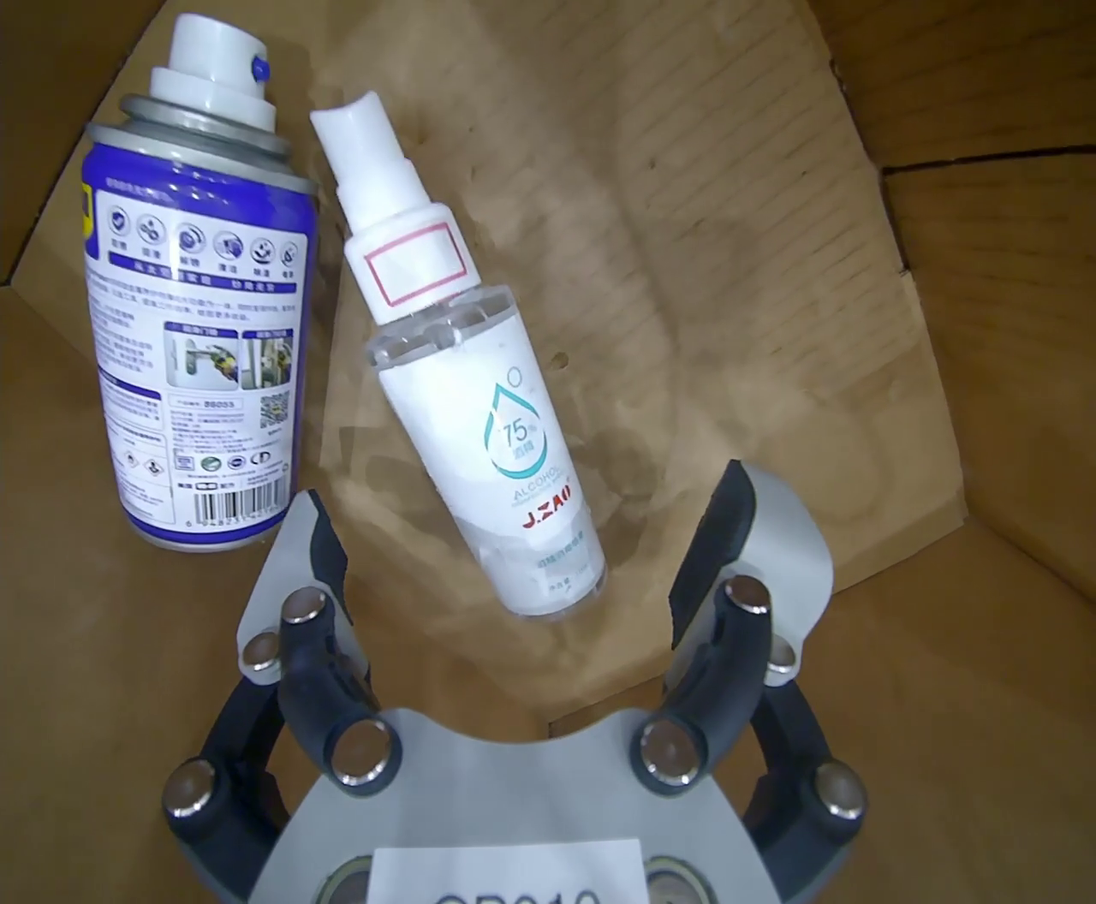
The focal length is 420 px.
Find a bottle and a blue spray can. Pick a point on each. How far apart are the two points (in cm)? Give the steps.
Bottle: pixel (450, 356), depth ≈ 9.0 cm
Blue spray can: pixel (199, 221), depth ≈ 7.3 cm
Offset across the image ≈ 4.9 cm
Depth offset = 9.0 - 7.3 = 1.7 cm
Distance = √(offset across the image² + depth offset²) = √(4.9² + 1.7²) = 5.2 cm
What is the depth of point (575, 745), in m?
0.06
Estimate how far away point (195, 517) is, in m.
0.10
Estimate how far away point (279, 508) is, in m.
0.12
